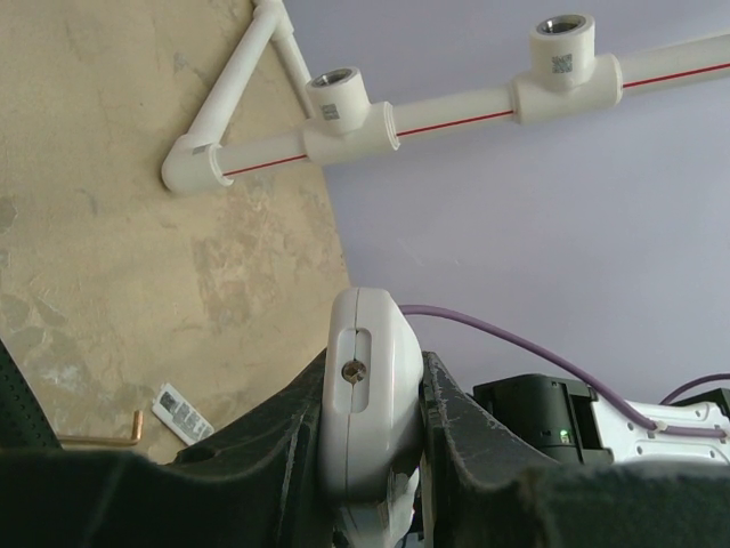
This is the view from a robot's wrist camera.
**Please tell me the depth of the spot at pixel (55,95) as seen from the camera.**
About 0.311 m

**camera distance: the spot at pixel (299,158) less than the spot at pixel (26,209)?**
No

**How far off is the spot at pixel (683,81) from whoever took this picture?**
About 0.282 m

**What's the camera's distance to the spot at pixel (396,483)?**
About 0.098 m

**Estimate the true distance between the spot at pixel (299,158) and the spot at pixel (26,209).**
About 0.163 m

